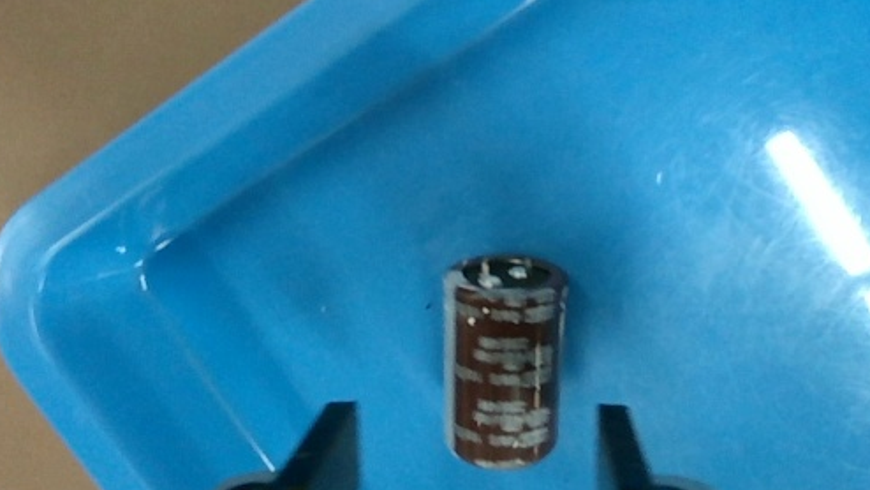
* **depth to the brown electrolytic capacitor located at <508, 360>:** 15 cm
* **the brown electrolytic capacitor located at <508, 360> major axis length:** 5 cm
